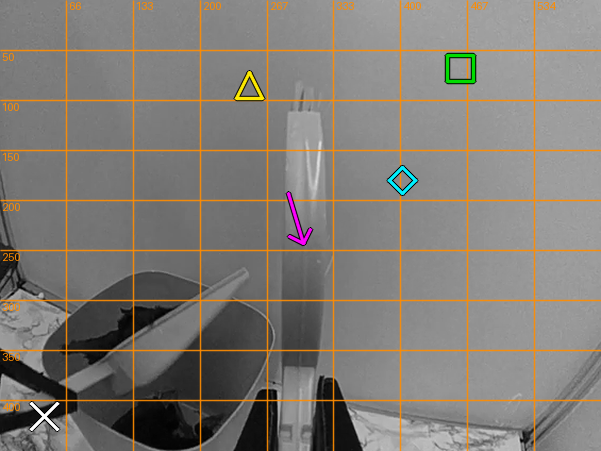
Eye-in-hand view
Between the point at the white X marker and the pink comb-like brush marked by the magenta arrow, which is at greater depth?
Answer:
The point at the white X marker.
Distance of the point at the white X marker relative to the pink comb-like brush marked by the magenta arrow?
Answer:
22.7 cm.
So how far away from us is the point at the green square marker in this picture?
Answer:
35.7 cm.
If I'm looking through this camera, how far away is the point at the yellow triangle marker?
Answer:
41.5 cm.
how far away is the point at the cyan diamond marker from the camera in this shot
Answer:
42.7 cm.
